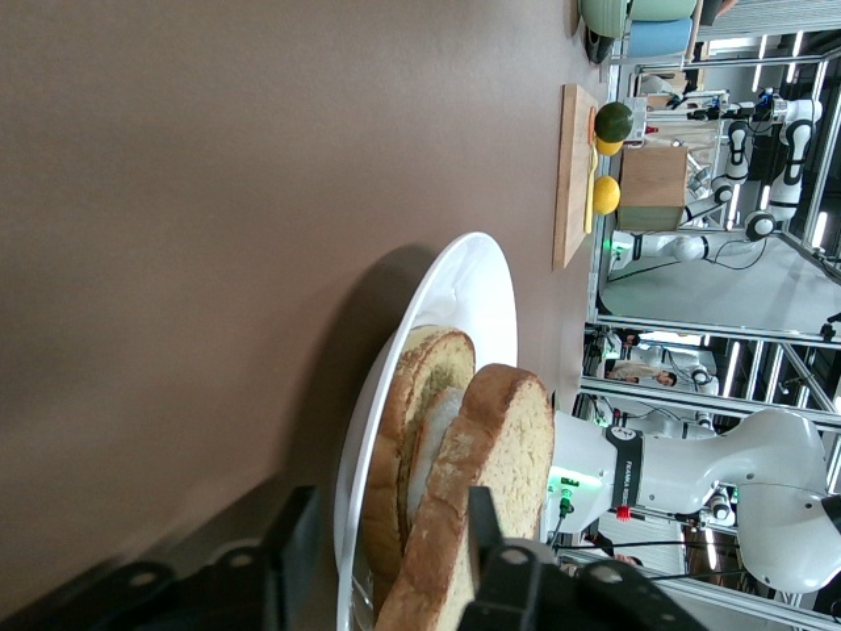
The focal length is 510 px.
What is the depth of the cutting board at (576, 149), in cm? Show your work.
Actual size: about 24.1 cm
Opposite edges: (571, 256), (580, 87)
Size in pixels = sqrt((580 - 571)^2 + (256 - 87)^2) = 169 px
Depth = focal length * actual size / size in pixels = 510 * 24.1 / 169 = 72.7 cm
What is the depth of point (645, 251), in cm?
249.2
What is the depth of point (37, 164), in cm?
8.7
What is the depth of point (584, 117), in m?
0.728
